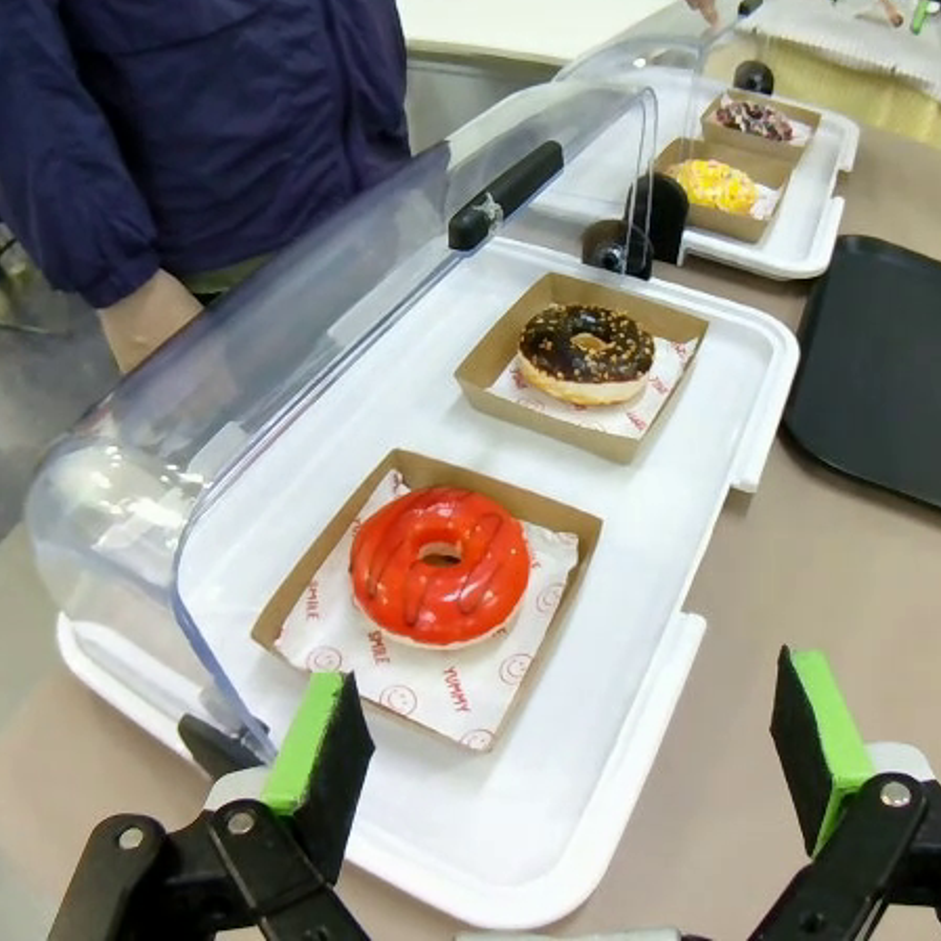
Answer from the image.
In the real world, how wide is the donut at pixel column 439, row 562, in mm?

91

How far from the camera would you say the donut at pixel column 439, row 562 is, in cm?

38.4

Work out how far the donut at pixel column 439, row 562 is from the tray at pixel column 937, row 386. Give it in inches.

16.6

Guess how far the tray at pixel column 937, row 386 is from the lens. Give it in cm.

53.9

